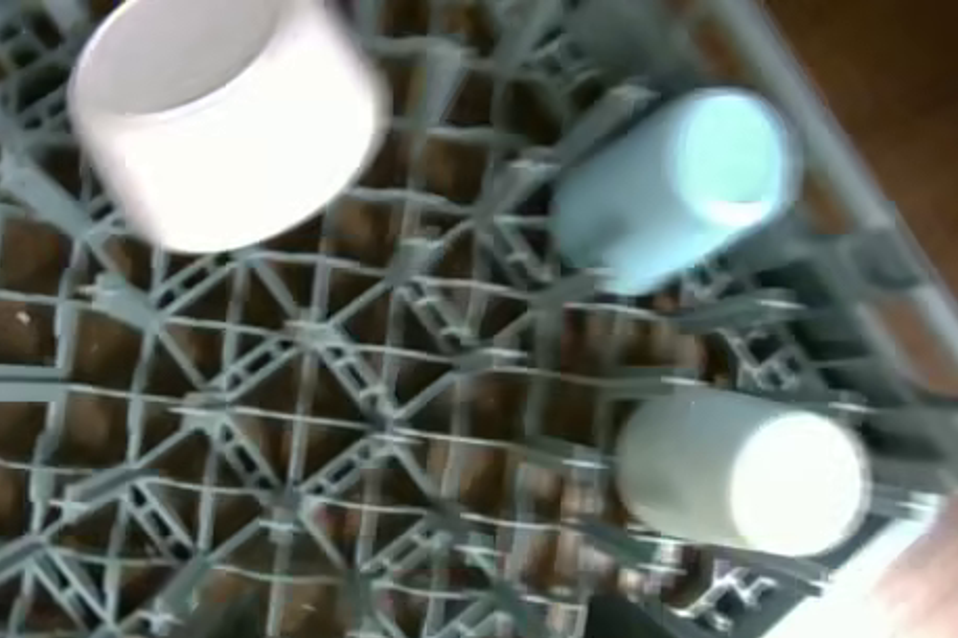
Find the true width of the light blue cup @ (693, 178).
6.2 cm

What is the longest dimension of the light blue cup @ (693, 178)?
11.0 cm

